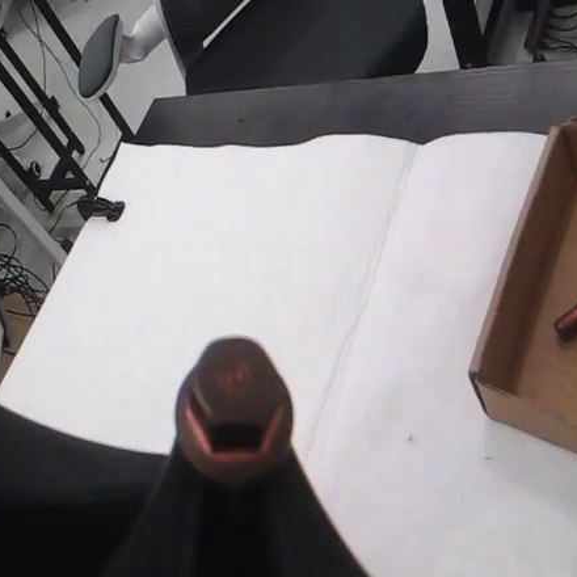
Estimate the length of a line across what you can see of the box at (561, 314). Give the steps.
True size: about 18.1 cm
Edge pixels: (561, 126), (561, 446)
Apparent size = 446 - 126 = 320 px
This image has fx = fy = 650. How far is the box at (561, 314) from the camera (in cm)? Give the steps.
Distance from the camera = focal length * true size / apparent size = 650 * 18.1 / 320 = 36.8 cm
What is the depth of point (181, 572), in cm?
8.2
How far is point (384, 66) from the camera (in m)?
0.871
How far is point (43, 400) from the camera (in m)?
0.556
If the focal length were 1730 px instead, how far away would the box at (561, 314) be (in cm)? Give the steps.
Distance from the camera = focal length * true size / apparent size = 1730 * 18.1 / 320 = 97.9 cm
